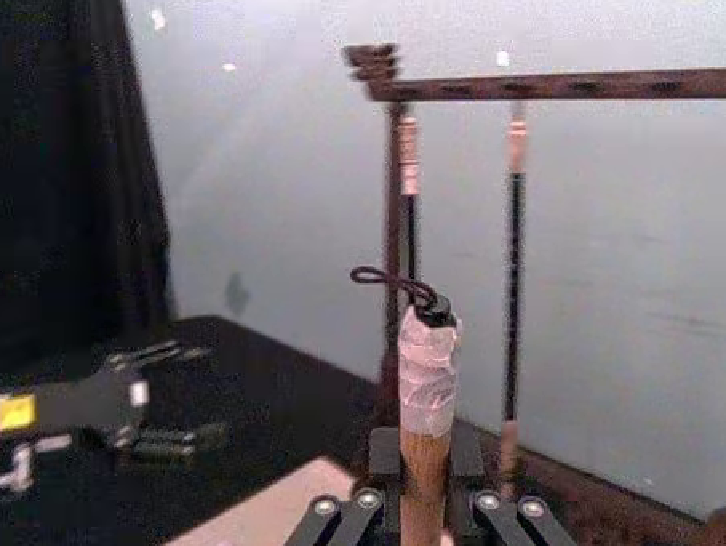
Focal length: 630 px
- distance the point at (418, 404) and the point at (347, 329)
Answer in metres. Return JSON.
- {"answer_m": 0.646}
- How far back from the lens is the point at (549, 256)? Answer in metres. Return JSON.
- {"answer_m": 0.546}
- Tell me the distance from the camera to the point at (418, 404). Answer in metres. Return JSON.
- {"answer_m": 0.140}
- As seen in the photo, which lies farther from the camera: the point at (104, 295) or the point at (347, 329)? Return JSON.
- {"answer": "point at (104, 295)"}
